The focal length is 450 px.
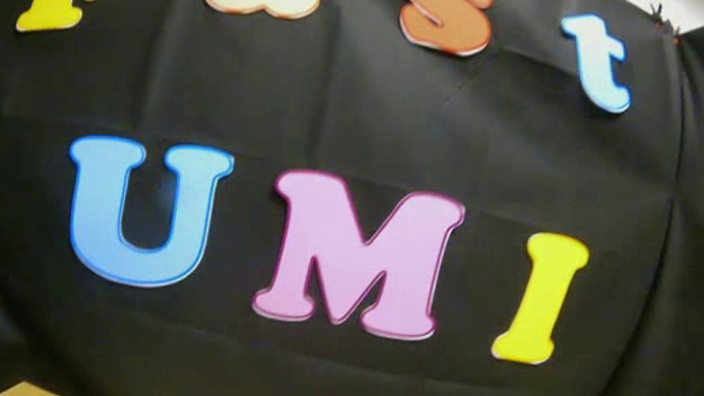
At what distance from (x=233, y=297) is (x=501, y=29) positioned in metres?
0.842

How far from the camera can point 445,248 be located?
32.50 inches

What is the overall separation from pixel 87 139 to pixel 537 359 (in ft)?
3.463

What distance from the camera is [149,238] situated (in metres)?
0.758

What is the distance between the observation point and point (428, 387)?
81.2cm

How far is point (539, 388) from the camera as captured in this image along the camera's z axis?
2.780 ft

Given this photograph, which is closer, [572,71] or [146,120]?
[146,120]

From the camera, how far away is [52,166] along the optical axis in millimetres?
740

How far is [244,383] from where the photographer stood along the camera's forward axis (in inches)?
30.24

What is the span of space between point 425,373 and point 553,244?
0.392 metres

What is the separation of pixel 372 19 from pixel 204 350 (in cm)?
81.2

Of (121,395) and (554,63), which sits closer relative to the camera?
(121,395)

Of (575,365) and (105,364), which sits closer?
(105,364)

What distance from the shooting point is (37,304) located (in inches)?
28.83

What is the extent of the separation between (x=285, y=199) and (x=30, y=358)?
71.5cm

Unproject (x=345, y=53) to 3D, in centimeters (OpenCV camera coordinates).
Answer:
(0.3, -31.7, 82.3)

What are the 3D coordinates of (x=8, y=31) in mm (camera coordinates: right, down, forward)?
(-721, -478, 727)

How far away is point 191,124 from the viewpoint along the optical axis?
2.554ft

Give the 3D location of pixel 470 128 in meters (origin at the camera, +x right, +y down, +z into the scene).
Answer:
(0.236, -0.156, 0.844)

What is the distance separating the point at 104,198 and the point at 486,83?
2.608ft

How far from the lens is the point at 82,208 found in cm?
74.2
